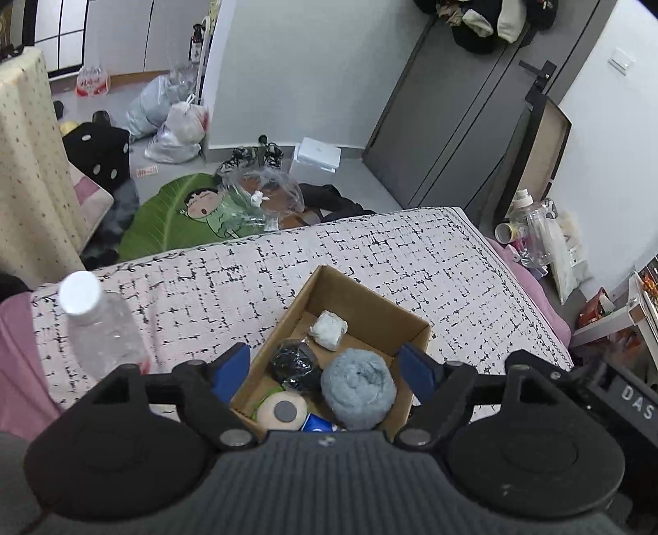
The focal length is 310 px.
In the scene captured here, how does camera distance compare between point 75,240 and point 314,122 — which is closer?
point 75,240

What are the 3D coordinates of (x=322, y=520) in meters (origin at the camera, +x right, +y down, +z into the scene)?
(0.000, 0.040, 0.038)

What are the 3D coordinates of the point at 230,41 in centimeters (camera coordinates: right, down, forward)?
(-35.2, -86.6, 85.3)

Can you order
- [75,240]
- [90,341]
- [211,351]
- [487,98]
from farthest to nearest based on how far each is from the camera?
1. [487,98]
2. [75,240]
3. [211,351]
4. [90,341]

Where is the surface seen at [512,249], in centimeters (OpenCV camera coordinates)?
(53.6, -7.3, 76.2)

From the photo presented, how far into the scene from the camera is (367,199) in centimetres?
144.5

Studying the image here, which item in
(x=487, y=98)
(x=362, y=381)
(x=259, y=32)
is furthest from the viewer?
(x=487, y=98)

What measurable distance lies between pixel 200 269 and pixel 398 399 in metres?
0.29

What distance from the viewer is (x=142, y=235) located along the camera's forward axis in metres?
0.90

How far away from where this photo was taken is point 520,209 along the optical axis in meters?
0.72

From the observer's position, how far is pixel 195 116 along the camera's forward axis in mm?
1059

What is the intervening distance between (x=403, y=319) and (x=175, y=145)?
119.8 cm

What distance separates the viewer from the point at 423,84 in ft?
3.99

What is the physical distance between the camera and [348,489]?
45mm

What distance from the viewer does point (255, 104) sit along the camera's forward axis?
3.726 ft

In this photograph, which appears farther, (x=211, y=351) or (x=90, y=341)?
(x=211, y=351)

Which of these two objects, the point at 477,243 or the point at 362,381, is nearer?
the point at 362,381

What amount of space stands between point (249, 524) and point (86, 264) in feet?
3.37

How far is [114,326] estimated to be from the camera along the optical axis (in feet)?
0.53

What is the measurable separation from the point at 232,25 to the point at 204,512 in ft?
4.13

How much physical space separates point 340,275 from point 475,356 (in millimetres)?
285

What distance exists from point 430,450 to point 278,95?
137.6 cm

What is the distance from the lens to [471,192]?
1182 millimetres
